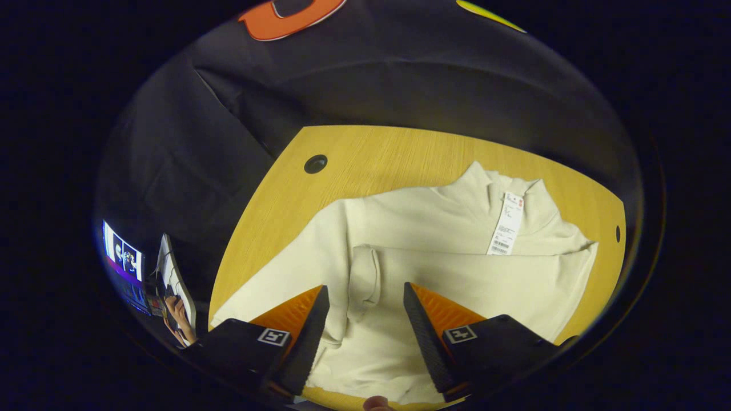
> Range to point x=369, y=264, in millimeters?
Approximately 240 mm.
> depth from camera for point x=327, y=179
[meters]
Roughly 0.354 m from the viewpoint.
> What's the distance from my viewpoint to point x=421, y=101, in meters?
0.296 m from the camera.
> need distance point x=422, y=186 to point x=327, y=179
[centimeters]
Roughly 18.3 cm in a straight line.
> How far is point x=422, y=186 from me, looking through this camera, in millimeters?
298 mm or so.
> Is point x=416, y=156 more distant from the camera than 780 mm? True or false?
false
